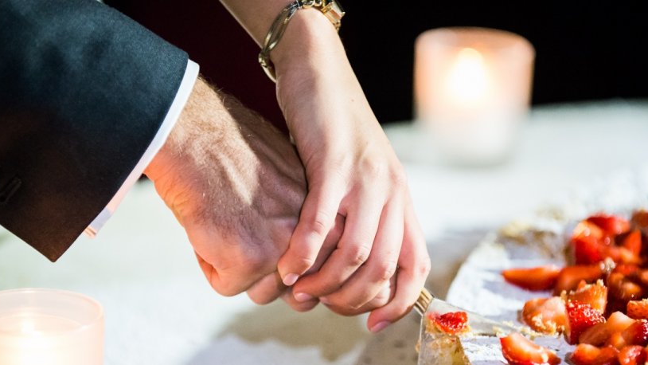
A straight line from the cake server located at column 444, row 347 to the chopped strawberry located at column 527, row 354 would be 4.0 centimeters long.
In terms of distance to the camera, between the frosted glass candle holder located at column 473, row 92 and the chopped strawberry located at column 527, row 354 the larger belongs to the frosted glass candle holder.
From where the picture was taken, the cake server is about 58.5 centimeters away.
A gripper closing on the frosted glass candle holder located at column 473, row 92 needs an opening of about 8.3 centimeters.
